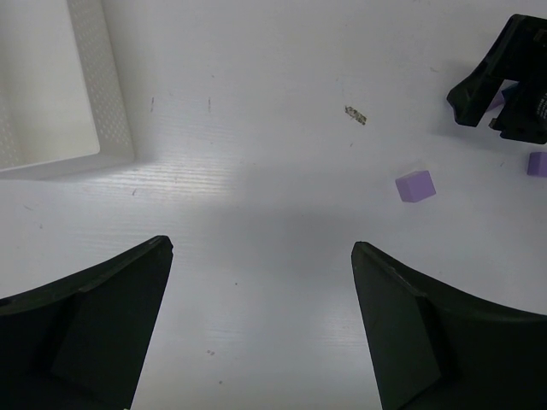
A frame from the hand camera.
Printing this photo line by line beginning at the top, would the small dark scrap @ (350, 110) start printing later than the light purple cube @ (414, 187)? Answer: No.
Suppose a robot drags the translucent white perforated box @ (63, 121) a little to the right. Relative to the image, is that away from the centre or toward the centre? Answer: Toward the centre.
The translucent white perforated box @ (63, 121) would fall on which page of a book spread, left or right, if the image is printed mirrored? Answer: Right.
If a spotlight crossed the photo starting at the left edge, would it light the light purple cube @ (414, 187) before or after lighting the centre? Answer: After.
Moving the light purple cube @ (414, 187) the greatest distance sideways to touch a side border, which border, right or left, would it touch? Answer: Left.
